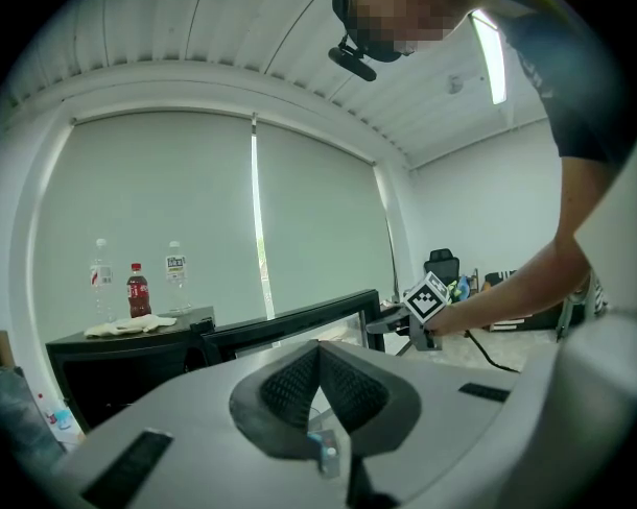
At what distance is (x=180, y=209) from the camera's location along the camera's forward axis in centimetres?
76.2

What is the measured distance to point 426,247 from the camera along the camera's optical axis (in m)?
2.37

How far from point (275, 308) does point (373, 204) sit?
172.6 centimetres

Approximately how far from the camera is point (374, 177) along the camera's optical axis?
215.9 centimetres

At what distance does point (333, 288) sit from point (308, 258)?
1.159 feet

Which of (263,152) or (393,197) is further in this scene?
(393,197)

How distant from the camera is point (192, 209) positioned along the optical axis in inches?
31.82

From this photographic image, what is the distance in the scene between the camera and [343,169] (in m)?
1.74

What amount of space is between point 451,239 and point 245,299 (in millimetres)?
3030

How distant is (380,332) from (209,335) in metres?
0.35

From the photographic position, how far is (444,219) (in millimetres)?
2285

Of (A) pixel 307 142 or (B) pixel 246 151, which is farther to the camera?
(A) pixel 307 142

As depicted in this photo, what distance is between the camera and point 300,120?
1363 millimetres

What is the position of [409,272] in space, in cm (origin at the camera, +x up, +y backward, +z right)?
(-23.2, -192.7, 121.0)

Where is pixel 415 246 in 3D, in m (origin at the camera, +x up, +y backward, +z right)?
(0.122, -2.060, 1.370)

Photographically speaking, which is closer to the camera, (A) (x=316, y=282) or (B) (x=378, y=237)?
(A) (x=316, y=282)

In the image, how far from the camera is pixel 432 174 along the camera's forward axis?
2.36m

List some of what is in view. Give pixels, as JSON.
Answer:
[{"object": "door", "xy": [296, 323]}]
